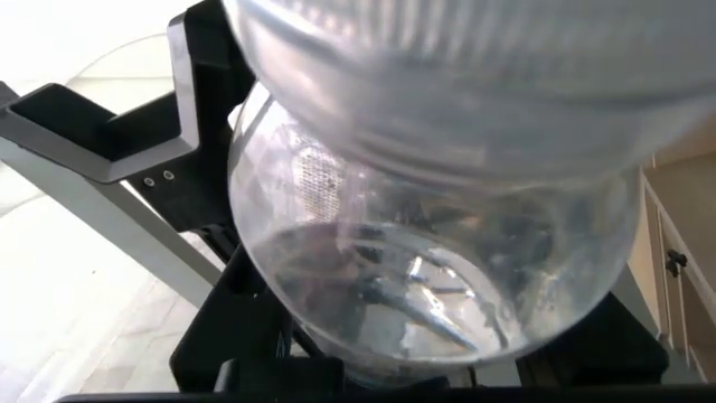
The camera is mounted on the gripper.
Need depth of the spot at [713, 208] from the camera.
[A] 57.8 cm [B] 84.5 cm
A
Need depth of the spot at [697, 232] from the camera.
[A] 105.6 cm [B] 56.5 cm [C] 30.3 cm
B
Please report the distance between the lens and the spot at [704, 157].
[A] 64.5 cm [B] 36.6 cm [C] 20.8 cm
A
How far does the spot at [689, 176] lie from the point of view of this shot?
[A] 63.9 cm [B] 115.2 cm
A
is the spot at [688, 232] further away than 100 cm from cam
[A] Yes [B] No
B
